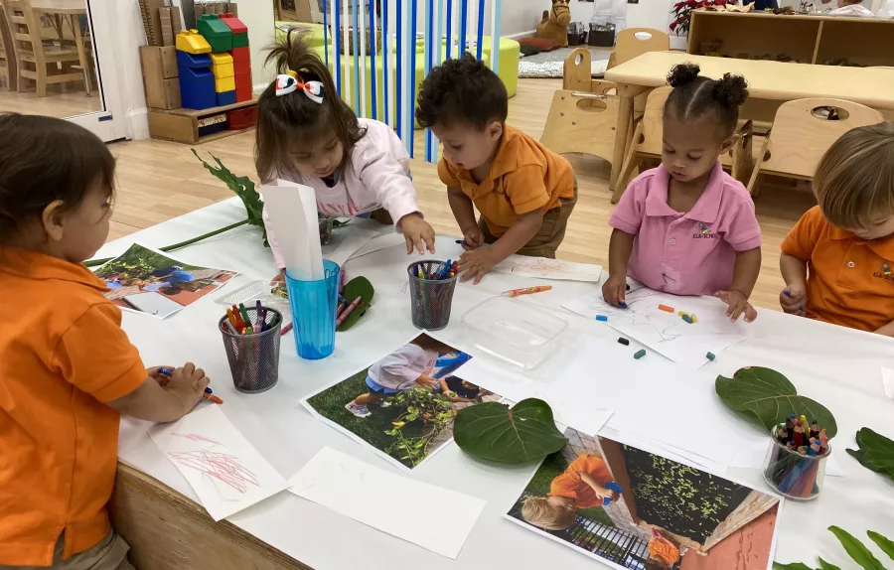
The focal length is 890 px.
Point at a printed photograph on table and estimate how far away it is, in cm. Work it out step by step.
Location: (401, 400)
Endpoints: (324, 420), (499, 396)
Apparent size = sqrt((499 - 324)^2 + (420 - 396)^2) = 177 px
True size: about 20.8 cm
Depth = focal length * true size / apparent size = 890 * 20.8 / 177 = 104.6 cm
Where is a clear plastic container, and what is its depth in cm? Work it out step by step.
Location: (514, 331)
Endpoints: (463, 319), (557, 340)
Apparent size = sqrt((557 - 463)^2 + (340 - 319)^2) = 96 px
True size: about 13.1 cm
Depth = focal length * true size / apparent size = 890 * 13.1 / 96 = 121.4 cm
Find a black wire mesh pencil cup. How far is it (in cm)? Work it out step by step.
Location: (253, 354)
Endpoints: (250, 393), (256, 310)
Apparent size = sqrt((256 - 250)^2 + (393 - 310)^2) = 83 px
True size: about 9.9 cm
Depth = focal length * true size / apparent size = 890 * 9.9 / 83 = 106.2 cm
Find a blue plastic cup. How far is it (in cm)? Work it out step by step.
Location: (315, 312)
Endpoints: (311, 359), (324, 259)
Apparent size = sqrt((324 - 311)^2 + (359 - 259)^2) = 101 px
True size: about 12.6 cm
Depth = focal length * true size / apparent size = 890 * 12.6 / 101 = 111.0 cm
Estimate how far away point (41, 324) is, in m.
0.916
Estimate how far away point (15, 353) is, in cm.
91.9
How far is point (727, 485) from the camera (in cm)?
93.4
